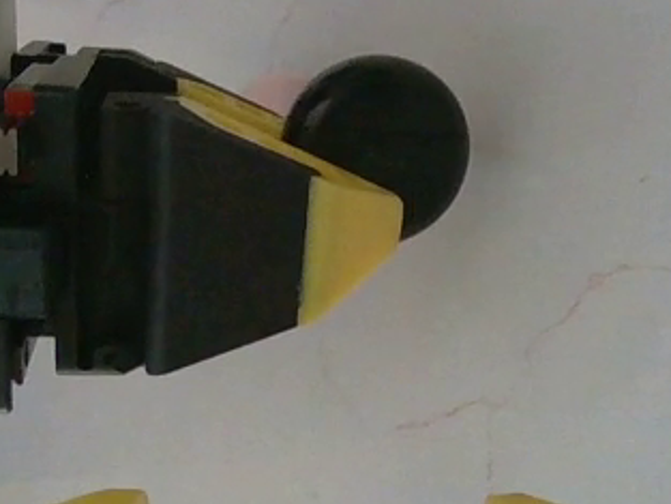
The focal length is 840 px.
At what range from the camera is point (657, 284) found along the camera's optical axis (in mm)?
211

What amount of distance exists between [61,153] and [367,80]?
7.6cm

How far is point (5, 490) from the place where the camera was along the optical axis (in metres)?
0.479

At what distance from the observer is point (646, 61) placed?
216 mm

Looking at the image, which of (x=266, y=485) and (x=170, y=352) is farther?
(x=266, y=485)

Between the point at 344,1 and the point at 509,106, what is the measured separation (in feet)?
0.287

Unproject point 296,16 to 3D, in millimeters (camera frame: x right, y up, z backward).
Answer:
(-15, 90, -319)

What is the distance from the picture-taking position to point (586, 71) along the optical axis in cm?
22.8

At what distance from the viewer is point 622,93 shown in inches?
8.69

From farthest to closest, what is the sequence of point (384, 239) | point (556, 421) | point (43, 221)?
point (556, 421) > point (384, 239) > point (43, 221)

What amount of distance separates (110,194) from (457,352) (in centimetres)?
12.2

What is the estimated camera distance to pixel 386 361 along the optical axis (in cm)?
27.3

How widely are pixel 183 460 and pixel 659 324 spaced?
0.213m

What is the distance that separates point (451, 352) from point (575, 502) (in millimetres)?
55

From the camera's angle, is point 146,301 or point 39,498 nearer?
point 146,301

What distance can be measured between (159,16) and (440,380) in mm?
233

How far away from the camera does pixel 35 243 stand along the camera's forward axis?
0.525ft

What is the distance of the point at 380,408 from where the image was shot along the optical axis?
0.274 m

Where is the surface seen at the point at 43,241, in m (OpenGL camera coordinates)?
(-0.057, 0.002, -0.161)

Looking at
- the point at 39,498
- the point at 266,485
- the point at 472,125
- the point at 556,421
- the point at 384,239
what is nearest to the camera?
the point at 384,239

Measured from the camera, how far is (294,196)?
0.181 metres

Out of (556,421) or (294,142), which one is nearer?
(294,142)

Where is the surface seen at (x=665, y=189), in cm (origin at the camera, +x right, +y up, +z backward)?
(8.2, 1.5, -21.0)
